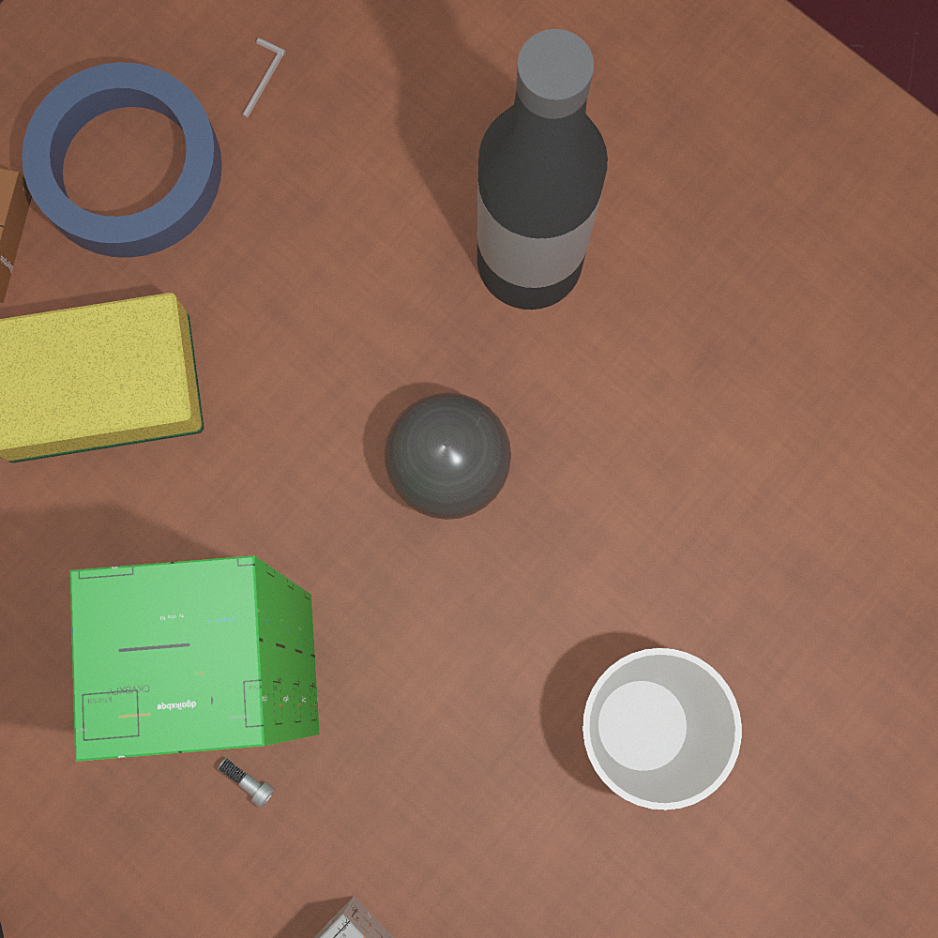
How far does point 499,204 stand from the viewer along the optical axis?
607mm

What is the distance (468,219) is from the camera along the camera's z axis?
751 millimetres

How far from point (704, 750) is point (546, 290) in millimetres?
254

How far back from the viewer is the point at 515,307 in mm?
741

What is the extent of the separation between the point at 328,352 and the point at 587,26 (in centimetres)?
24.6

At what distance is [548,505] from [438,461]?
8.9cm

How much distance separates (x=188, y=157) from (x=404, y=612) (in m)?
0.279

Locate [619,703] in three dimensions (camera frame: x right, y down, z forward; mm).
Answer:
(80, 125, 700)

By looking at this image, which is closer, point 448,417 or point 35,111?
point 448,417

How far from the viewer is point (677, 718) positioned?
0.698 metres

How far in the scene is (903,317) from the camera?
2.430 feet

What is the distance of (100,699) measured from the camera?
0.515 meters

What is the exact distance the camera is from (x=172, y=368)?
0.698 metres

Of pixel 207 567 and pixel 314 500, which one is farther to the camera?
pixel 314 500

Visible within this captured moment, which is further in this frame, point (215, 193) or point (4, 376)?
point (215, 193)

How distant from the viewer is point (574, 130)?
1.816ft

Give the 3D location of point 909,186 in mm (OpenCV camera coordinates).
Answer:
(252, -162, 754)

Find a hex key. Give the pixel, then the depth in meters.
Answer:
[267, 75], 0.763 meters

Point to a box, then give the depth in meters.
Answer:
(190, 658), 0.518 meters
